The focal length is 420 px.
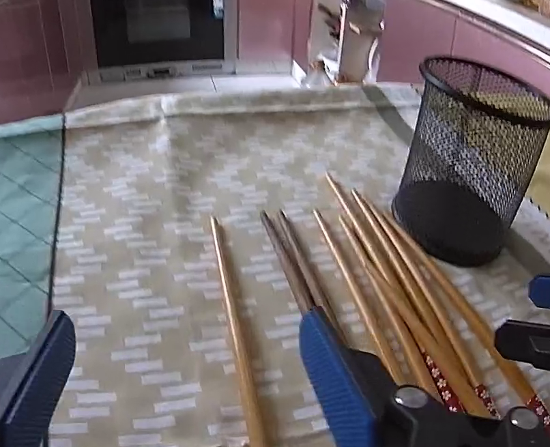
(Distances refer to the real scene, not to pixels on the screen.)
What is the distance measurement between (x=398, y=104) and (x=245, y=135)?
161 millimetres

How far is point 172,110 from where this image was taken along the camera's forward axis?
1.042ft

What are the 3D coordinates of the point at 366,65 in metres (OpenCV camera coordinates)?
(0.414, -0.666, 1.699)

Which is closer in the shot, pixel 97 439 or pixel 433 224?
pixel 97 439

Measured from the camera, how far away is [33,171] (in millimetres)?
257

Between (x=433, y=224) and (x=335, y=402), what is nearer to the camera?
(x=335, y=402)

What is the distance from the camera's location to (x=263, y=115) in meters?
0.34

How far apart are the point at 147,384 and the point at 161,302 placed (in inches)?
1.75

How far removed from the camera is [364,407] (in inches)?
3.00

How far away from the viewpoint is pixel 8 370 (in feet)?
0.24

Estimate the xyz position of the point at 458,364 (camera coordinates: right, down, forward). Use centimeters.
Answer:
(8.9, 6.5, 17.7)

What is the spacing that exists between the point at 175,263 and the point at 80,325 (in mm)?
58

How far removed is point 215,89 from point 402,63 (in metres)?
1.21

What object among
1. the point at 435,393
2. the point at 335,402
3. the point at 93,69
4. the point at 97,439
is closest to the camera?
the point at 335,402

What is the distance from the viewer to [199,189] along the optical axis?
0.863ft

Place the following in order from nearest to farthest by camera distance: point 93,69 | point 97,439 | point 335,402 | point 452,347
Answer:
point 335,402 < point 97,439 < point 452,347 < point 93,69

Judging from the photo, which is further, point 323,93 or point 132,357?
point 323,93

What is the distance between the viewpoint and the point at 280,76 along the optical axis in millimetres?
2412

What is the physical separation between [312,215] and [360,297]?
68 millimetres

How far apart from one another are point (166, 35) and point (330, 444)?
93.69 inches

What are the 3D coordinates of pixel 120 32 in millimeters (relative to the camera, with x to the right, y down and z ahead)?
(-820, -1067, 2048)

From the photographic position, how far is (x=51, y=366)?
0.09 meters

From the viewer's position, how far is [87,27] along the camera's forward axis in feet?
6.41
